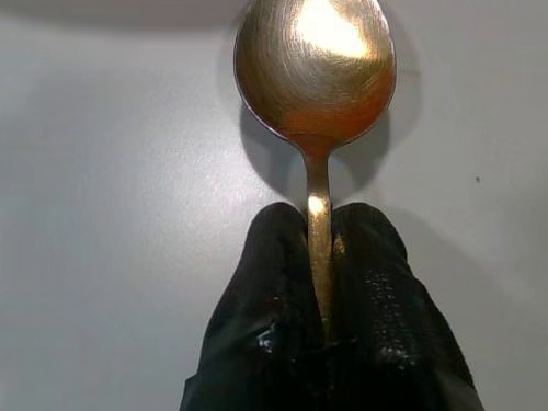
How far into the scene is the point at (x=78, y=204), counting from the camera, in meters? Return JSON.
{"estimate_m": 0.118}
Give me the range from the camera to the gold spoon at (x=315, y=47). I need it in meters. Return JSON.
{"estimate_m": 0.106}
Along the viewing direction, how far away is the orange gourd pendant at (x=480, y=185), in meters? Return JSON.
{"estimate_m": null}
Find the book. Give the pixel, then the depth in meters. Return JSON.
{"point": null, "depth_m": null}
